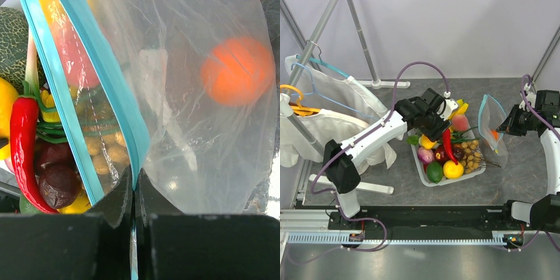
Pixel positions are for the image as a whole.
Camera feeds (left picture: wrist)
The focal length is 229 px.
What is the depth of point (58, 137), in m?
0.289
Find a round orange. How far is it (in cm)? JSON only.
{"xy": [238, 70], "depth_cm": 28.5}
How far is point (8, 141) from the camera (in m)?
0.293
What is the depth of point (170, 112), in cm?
32.0
